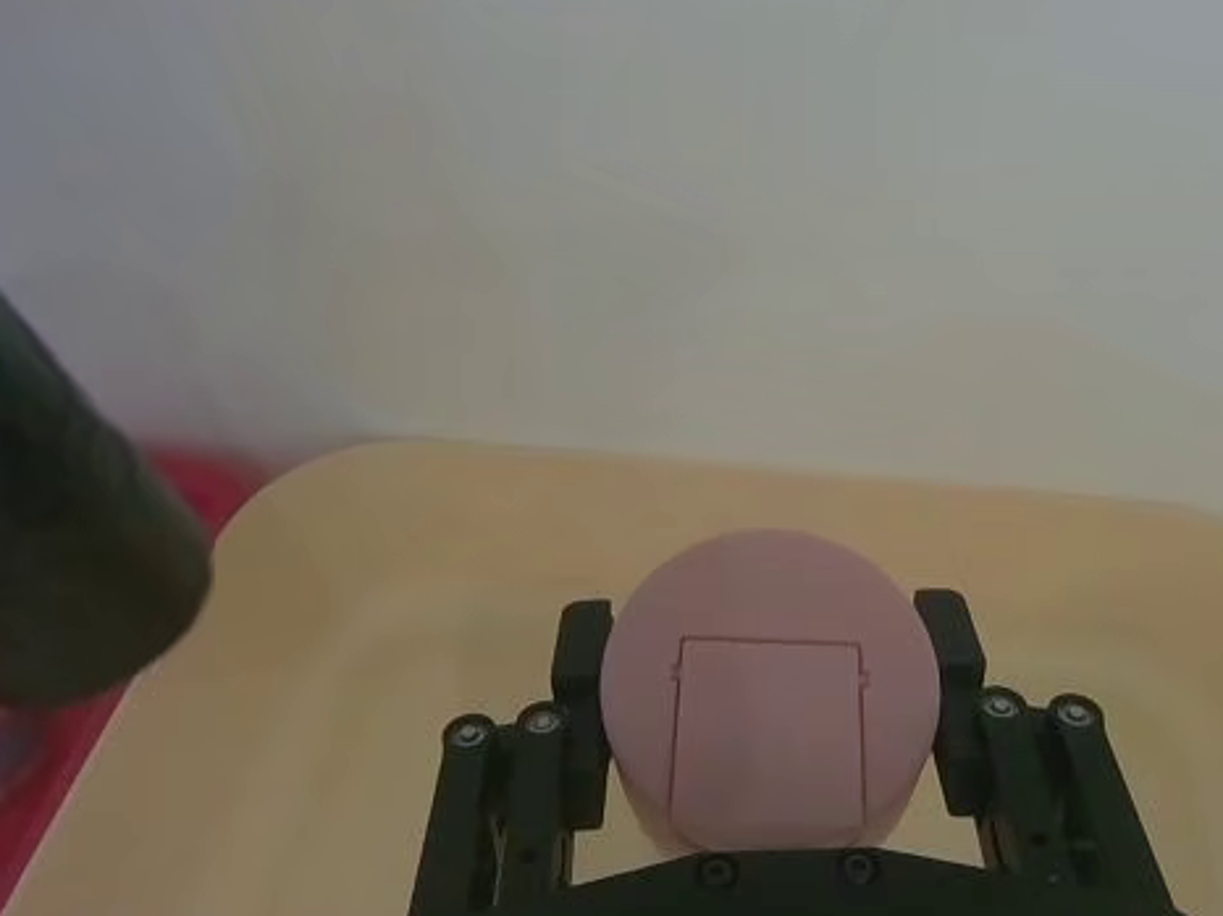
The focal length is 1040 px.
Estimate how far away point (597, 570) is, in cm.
39.3
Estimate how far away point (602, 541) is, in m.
0.384
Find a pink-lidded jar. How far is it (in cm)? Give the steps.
Pixel: (759, 720)
Endpoints: (602, 690), (938, 690)
Apparent span = 938 - 602 = 336 px
Physical span ≈ 4.9 cm
Depth = focal length × physical span / apparent span = 1040 × 4.9 / 336 = 15.2 cm
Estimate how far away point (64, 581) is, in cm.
15.6
